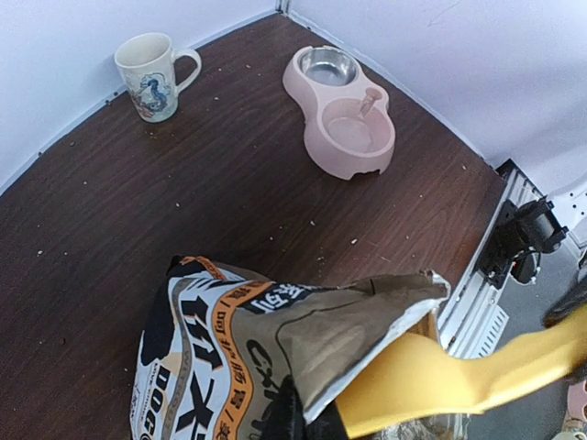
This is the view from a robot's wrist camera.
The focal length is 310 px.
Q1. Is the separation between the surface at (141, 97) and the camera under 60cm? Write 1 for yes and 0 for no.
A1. 1

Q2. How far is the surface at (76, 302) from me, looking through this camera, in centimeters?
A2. The surface at (76, 302) has a depth from the camera of 35.9cm.

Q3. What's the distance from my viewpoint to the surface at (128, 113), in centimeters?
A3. From where the picture was taken, the surface at (128, 113) is about 48.7cm away.

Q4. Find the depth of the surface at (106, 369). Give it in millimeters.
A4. The surface at (106, 369) sits 335mm from the camera.

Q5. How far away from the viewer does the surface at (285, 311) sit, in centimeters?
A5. From where the picture was taken, the surface at (285, 311) is about 11.0cm away.

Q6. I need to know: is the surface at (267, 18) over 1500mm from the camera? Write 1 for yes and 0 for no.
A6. 0

